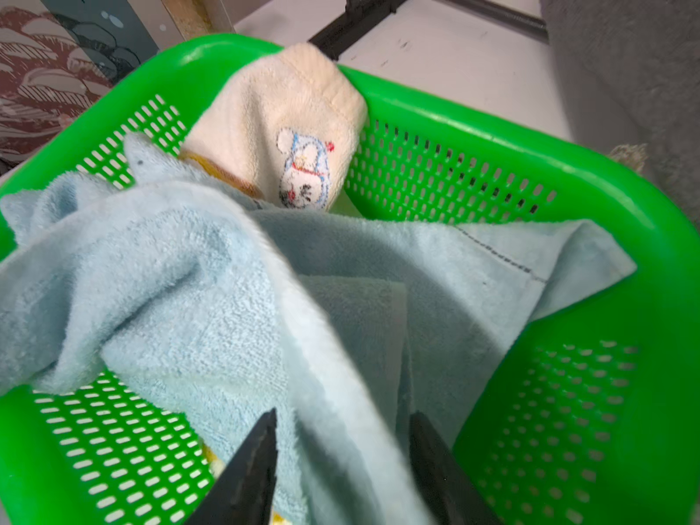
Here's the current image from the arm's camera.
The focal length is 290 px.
| measured depth of point 327,266 (millimeters) | 154 |
| measured depth of point 645,358 (millimeters) | 120 |
| measured depth of point 93,344 (millimeters) | 133 |
| measured depth of point 26,57 (millimeters) | 363 |
| measured depth of point 650,289 (millimeters) | 127 |
| measured depth of point 47,159 (millimeters) | 210 |
| camera range to point 269,183 (millimeters) | 183 |
